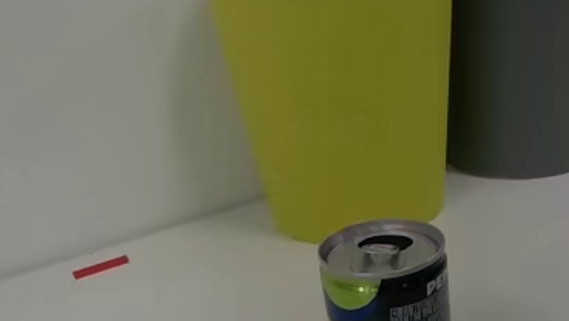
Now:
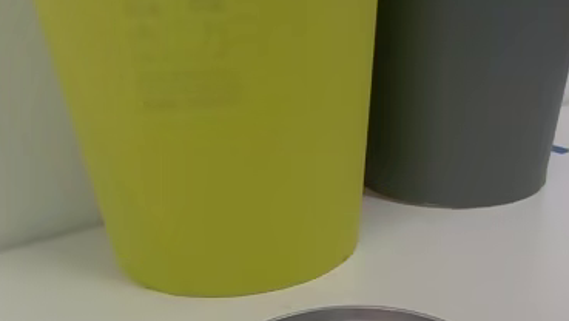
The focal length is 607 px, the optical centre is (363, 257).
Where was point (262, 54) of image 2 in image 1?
[374, 82]
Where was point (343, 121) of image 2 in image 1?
[429, 120]
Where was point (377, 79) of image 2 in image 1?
[457, 83]
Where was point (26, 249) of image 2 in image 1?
[214, 216]
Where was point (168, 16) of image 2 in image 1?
[316, 63]
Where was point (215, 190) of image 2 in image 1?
[344, 171]
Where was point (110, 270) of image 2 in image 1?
[272, 229]
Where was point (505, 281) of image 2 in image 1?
[547, 229]
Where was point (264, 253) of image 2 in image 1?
[377, 213]
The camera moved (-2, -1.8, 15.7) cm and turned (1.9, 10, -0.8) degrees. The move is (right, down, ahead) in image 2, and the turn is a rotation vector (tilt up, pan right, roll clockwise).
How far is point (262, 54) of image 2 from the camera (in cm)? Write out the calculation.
Match in image 1: (374, 82)
Lens distortion: small
Without the rotation = (374, 82) rotated by (-1.9, -10, 0.8) degrees = (270, 101)
Disparity in y = 101 - 54 = 47 px
Pixels from centre = 101 - 257 = -156 px
Depth = (focal length × move down - pixels from centre × move ahead) / disparity = (607 × (-1.8) - (-156) × 15.7) / 47 = (-1092.6 - (-2449.2)) / 47 = 1356.6 / 47 = 28.9 cm
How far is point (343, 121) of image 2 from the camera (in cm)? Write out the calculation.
Match in image 1: (429, 120)
Lens distortion: small
Without the rotation = (429, 120) rotated by (-1.9, -10, 0.8) degrees = (324, 142)
Disparity in y = 142 - 121 = 21 px
Pixels from centre = 142 - 257 = -115 px
Depth = (focal length × move down - pixels from centre × move ahead) / disparity = (607 × (-1.8) - (-115) × 15.7) / 21 = (-1092.6 - (-1805.5)) / 21 = 712.9 / 21 = 33.9 cm
